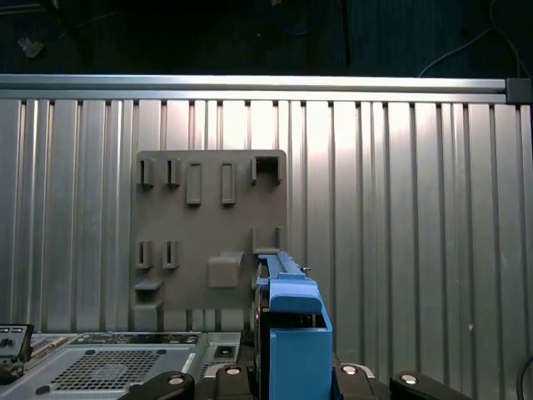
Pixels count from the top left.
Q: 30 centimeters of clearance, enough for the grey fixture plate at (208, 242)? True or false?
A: true
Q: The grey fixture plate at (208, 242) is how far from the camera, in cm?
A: 44.7 centimeters
